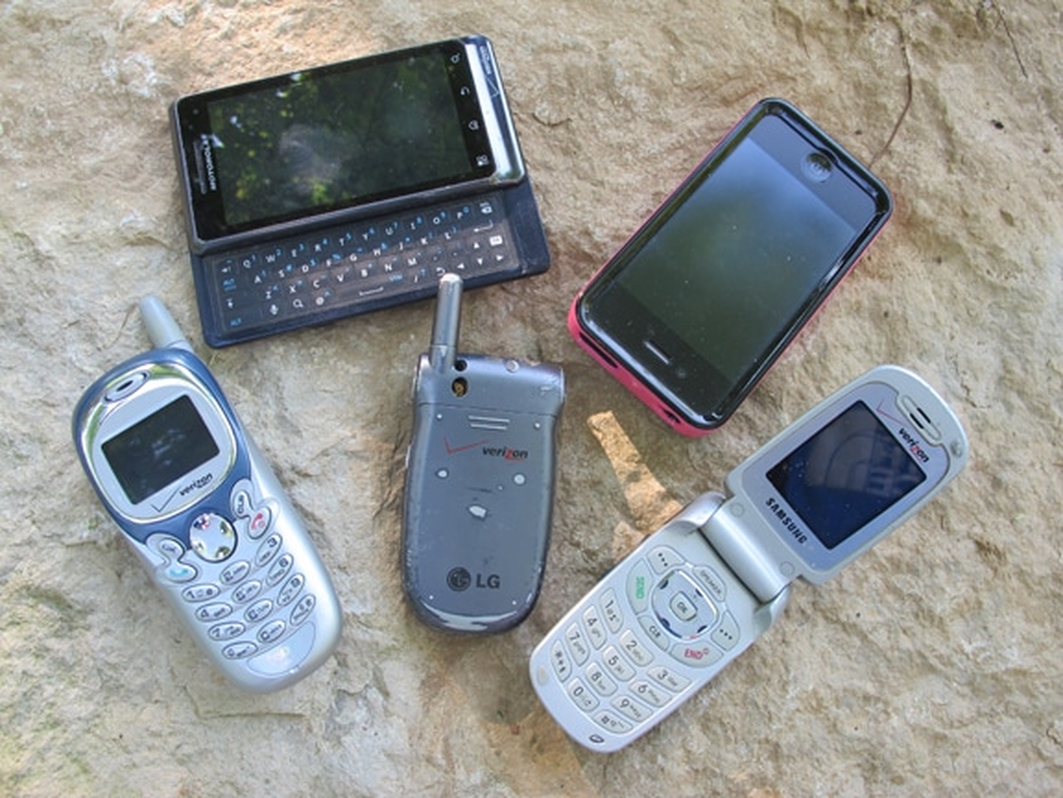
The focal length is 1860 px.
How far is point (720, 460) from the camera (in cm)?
63.6
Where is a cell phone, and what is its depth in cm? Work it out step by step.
Location: (744, 555)
Endpoints: (552, 713), (940, 399)
Size in pixels = √((940 − 552)² + (713 − 399)²) = 499 px
True size ≈ 16.3 cm
Distance from the camera = focal length × true size / size in pixels = 1860 × 16.3 / 499 = 60.8 cm
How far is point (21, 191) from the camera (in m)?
0.636
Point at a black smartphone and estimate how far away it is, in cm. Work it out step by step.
Location: (353, 187)
Endpoints: (191, 228), (519, 146)
Size in pixels = √((519 − 191)² + (228 − 146)²) = 338 px
True size ≈ 11.5 cm
Distance from the camera = focal length × true size / size in pixels = 1860 × 11.5 / 338 = 63.3 cm
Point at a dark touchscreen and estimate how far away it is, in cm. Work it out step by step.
Location: (334, 139)
Endpoints: (191, 169), (478, 109)
Size in pixels = √((478 − 191)² + (169 − 109)²) = 293 px
True size ≈ 10.0 cm
Distance from the camera = focal length × true size / size in pixels = 1860 × 10.0 / 293 = 63.5 cm
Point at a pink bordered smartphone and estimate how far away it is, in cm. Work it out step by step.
Location: (731, 266)
Endpoints: (628, 388), (838, 145)
Size in pixels = √((838 − 628)² + (388 − 145)²) = 321 px
True size ≈ 10.8 cm
Distance from the camera = focal length × true size / size in pixels = 1860 × 10.8 / 321 = 62.6 cm
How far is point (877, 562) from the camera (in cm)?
63.3
